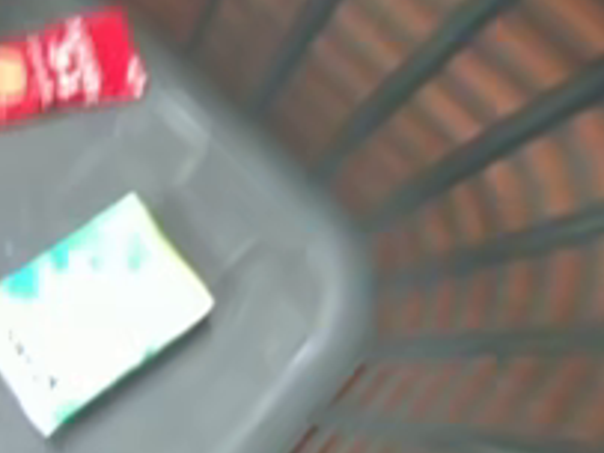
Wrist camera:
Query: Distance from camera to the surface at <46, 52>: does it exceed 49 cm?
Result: No
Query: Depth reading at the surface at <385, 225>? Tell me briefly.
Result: Looks like 36.5 cm.
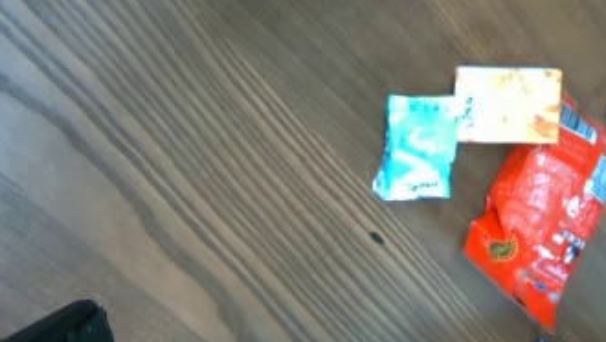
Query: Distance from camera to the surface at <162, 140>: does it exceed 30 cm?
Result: Yes
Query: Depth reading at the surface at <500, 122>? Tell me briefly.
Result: Looks like 39.3 cm.
